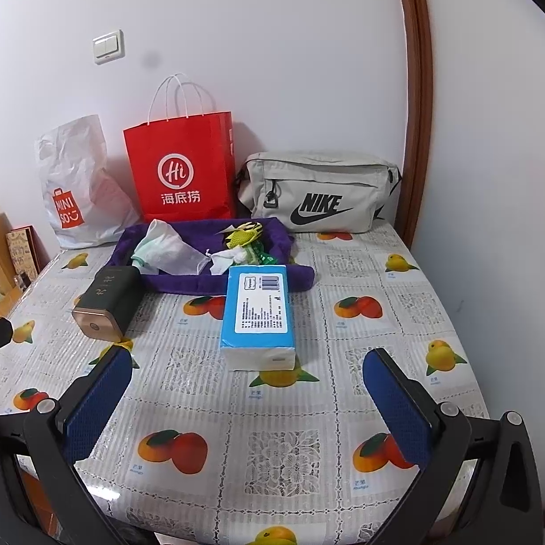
Suppose the blue tissue pack exactly fills one box and the grey Nike bag at (312, 192) exactly fills another. Which box holds the grey Nike bag at (312, 192), the smaller box or the bigger box?
Answer:
The bigger box
Suppose the blue tissue pack gets the label 'larger item' and the grey Nike bag at (312, 192) gets 'smaller item'. Is that labeling mistaken?
Answer:
Yes
